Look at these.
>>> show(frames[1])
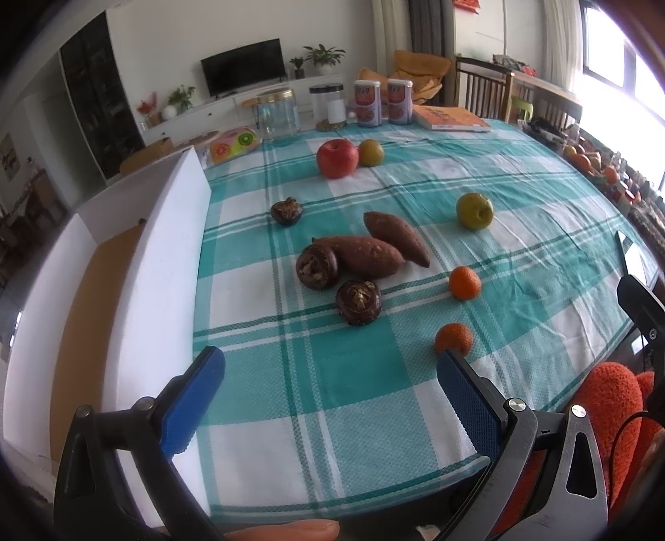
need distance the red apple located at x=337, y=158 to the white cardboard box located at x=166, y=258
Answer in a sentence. The 3D distance between the red apple located at x=337, y=158 and the white cardboard box located at x=166, y=258 comes to 27.7cm.
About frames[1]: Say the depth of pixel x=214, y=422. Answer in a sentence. The picture puts pixel x=214, y=422 at a depth of 17.9cm.
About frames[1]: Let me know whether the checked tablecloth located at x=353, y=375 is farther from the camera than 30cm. no
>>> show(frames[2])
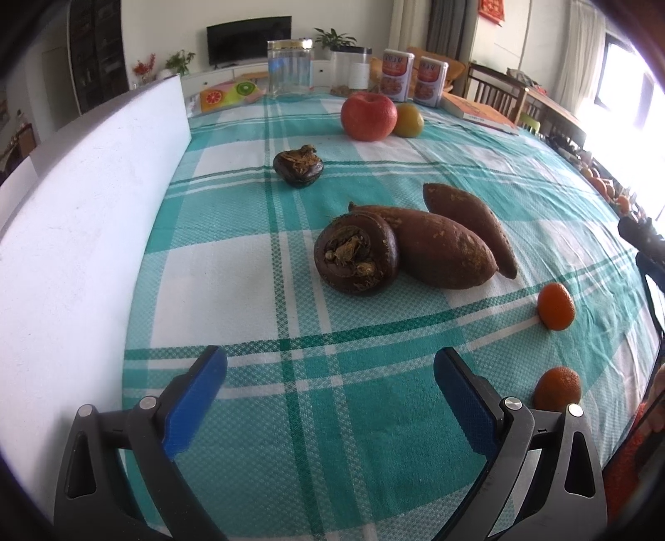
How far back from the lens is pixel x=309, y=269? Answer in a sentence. Looking through the camera, pixel x=309, y=269 is about 15.3cm away.
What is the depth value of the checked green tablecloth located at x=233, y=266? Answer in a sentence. The camera is separated from the checked green tablecloth located at x=233, y=266 by 15.1cm.
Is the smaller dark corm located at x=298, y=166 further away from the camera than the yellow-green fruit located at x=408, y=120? no
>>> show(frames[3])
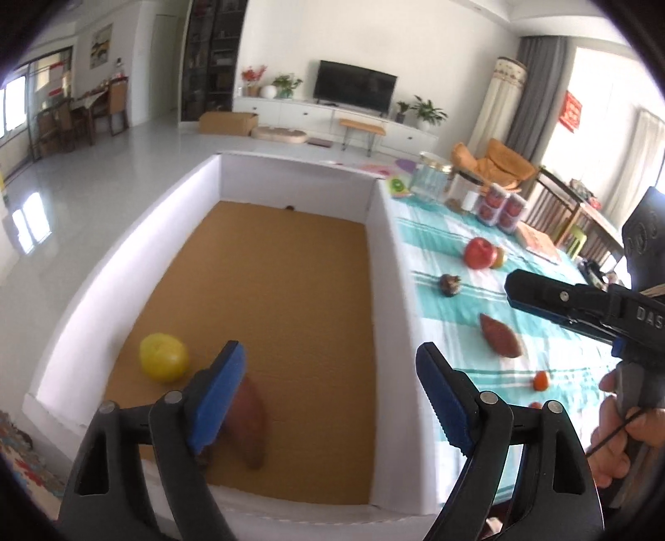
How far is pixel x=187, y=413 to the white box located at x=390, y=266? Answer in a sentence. Going straight from pixel x=187, y=413 to the white box located at x=390, y=266 covers 25.5cm.
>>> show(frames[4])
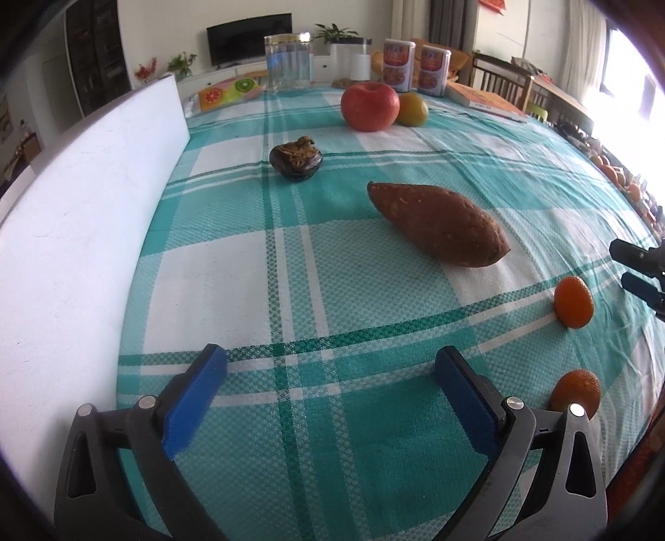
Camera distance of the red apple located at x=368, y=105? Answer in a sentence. Along the camera's viewing axis, the red apple located at x=368, y=105 is 22.8cm out.
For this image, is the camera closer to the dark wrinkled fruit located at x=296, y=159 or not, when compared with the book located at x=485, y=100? yes
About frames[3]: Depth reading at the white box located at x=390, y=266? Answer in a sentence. The camera's distance to the white box located at x=390, y=266 comes out to 28.4cm.
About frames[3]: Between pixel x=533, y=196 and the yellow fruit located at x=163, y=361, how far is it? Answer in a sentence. The segment joining the yellow fruit located at x=163, y=361 and pixel x=533, y=196 has a length of 291.3cm.
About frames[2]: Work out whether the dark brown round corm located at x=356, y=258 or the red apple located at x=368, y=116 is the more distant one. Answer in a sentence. Of the two, the dark brown round corm located at x=356, y=258 and the red apple located at x=368, y=116, the farther is the red apple.
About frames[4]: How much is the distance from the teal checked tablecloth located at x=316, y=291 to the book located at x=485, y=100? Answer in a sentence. The book located at x=485, y=100 lies at a distance from the teal checked tablecloth located at x=316, y=291 of about 60.6cm.
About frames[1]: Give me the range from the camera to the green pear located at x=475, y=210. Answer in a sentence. The estimated depth of the green pear located at x=475, y=210 from the camera is 26.7cm.
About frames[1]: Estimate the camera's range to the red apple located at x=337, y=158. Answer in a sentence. The z-distance from the camera to the red apple located at x=337, y=158 is 36.3cm.
